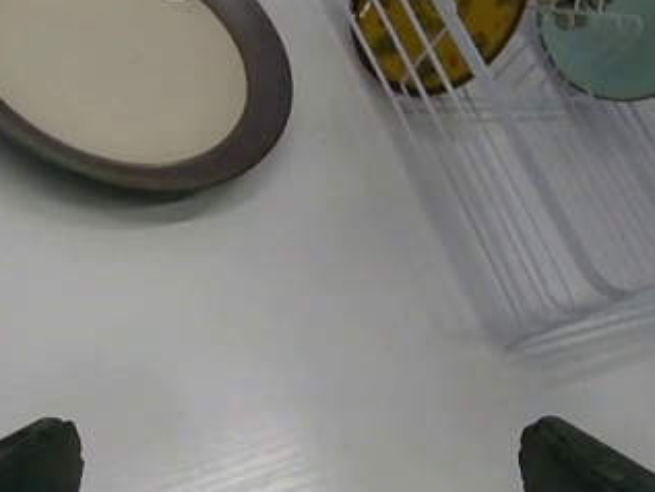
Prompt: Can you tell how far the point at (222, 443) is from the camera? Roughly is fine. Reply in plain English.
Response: Roughly 414 millimeters.

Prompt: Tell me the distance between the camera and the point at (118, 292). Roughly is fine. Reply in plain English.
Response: 435 millimeters, roughly.

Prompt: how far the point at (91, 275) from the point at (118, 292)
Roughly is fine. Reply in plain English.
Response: Looks like 16 millimeters.

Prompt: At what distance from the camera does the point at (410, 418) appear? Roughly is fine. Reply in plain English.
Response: I'd estimate 476 millimeters.

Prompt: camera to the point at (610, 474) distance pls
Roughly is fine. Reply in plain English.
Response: Its depth is about 107 millimeters.

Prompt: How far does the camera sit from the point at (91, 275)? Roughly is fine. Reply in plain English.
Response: Depth: 433 millimeters.

